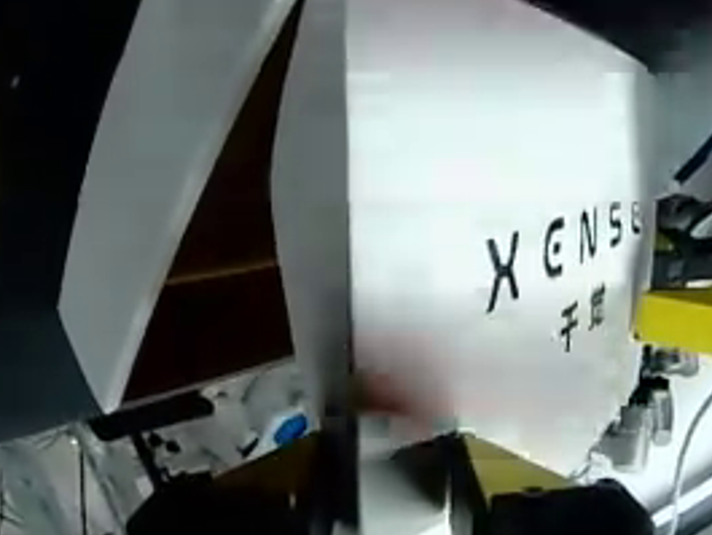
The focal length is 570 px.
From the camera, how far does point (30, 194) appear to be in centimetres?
12.9

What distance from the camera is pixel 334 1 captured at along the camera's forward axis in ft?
0.244

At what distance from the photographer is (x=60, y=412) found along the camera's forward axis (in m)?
0.222

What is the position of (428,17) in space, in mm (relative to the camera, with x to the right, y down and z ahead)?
(11, -39, 82)

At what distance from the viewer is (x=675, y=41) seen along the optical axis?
0.300m

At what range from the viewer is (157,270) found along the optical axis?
119mm

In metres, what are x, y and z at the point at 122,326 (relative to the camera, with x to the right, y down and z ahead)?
(-0.059, 0.015, 0.134)

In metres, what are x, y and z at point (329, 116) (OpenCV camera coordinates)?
(-0.004, -0.021, 0.078)

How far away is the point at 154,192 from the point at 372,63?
0.058 meters

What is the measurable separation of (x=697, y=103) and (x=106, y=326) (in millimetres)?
530

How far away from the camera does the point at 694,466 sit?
4355mm

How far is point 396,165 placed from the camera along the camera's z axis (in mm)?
83

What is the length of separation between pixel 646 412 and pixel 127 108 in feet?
5.178

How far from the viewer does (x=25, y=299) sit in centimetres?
15.6

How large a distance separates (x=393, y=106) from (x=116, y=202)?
0.248ft

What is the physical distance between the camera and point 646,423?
1370 millimetres

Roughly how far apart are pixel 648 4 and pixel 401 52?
23.5cm
